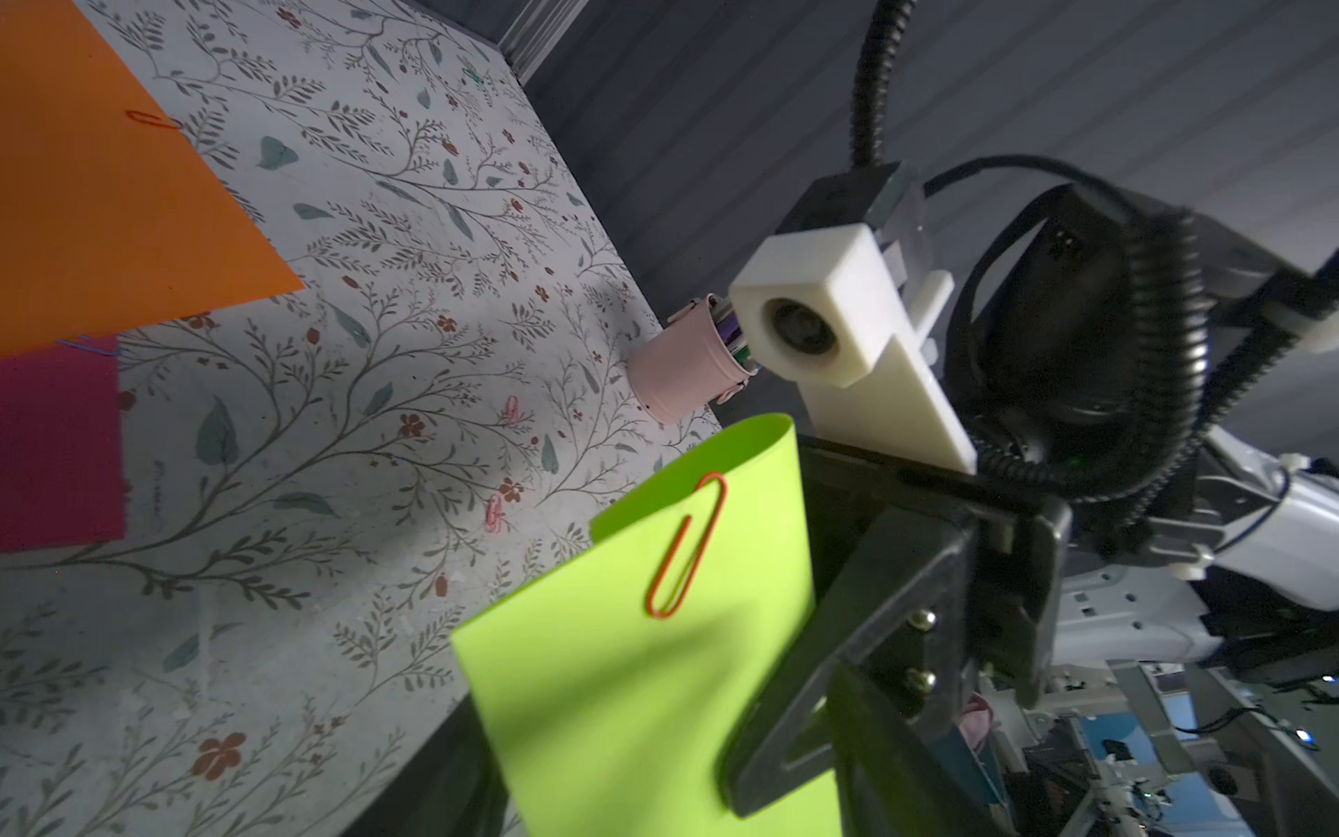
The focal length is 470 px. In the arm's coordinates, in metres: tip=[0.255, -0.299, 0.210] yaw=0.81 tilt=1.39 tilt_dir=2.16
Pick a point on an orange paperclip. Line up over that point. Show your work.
Orange paperclip: at (685, 546)
Where the gripper would land: (285, 814)
Error right in the picture ≈ -0.020 m (as if seen from straight overhead; perspective puts the point's pixel right of the landing spot)
Error up in the picture ≈ 0.012 m
Picture right, in the arm's axes = (cos(yaw), sin(yaw)) = (cos(0.81), sin(0.81)) = (0.689, 0.724)
Picture up, in the arm's axes = (-sin(yaw), cos(yaw)) = (-0.724, 0.689)
Move = error right × picture right + error up × picture up = -0.020 × (0.689, 0.724) + 0.012 × (-0.724, 0.689) = (-0.022, -0.006) m
Goal = tip + move = (0.255, -0.299) + (-0.022, -0.006) = (0.233, -0.305) m
Distance to move = √((-0.022)² + (-0.006)²) = 0.023 m
Lined up before moving (within 0.02 m)? 0.023 ≥ 0.02, so no
